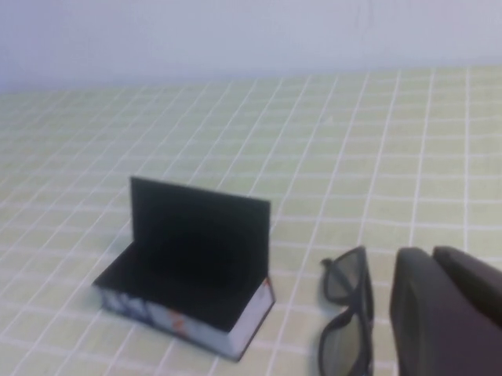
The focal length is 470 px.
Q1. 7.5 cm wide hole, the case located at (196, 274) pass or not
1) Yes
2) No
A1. 2

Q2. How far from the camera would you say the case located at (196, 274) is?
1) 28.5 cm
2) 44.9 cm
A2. 2

